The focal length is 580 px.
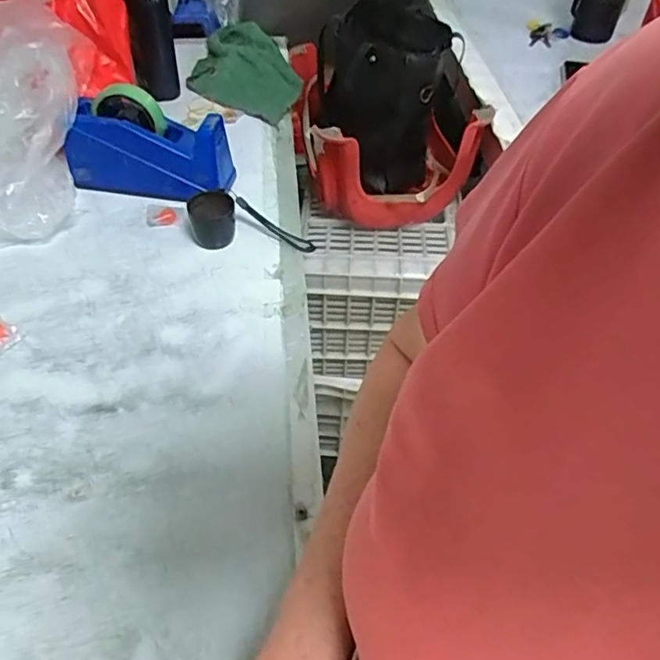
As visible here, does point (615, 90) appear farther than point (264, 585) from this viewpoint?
No

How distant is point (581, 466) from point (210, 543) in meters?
0.329

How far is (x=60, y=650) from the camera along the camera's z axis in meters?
0.398

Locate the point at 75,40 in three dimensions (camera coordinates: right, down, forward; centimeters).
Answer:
(-32.5, -36.8, 70.6)

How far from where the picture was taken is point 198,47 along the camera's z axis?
104.5cm

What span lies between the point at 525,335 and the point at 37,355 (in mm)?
493

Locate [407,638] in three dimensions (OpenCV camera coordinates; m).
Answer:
(0.030, 0.120, 0.234)

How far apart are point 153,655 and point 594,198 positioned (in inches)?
15.45

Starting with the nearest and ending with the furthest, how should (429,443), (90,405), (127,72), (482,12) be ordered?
(429,443) → (90,405) → (127,72) → (482,12)

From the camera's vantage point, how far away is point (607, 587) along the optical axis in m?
0.185

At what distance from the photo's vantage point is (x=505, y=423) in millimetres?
221

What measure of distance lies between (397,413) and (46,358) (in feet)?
1.379

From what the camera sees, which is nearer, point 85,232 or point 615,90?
point 615,90

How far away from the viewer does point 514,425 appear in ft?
0.717

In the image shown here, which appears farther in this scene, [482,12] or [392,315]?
[482,12]

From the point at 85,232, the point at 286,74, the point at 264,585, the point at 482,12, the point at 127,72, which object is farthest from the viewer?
the point at 482,12

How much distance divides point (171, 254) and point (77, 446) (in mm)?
253

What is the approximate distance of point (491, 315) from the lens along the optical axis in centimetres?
22.8

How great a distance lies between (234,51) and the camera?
0.979 m

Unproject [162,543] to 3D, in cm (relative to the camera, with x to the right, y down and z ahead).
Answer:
(-12.9, 16.3, 44.6)

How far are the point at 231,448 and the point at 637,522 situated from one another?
0.372 metres

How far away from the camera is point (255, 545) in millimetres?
450

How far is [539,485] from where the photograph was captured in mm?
208
